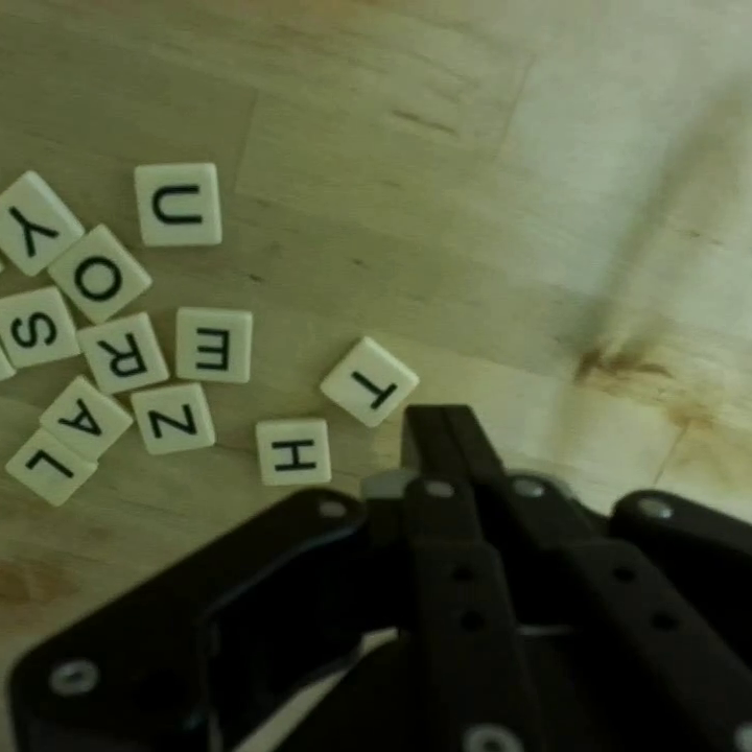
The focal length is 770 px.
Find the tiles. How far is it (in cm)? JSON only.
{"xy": [124, 352], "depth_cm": 19.3}
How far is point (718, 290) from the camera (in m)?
0.186
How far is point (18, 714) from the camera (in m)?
0.079
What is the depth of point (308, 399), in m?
0.202
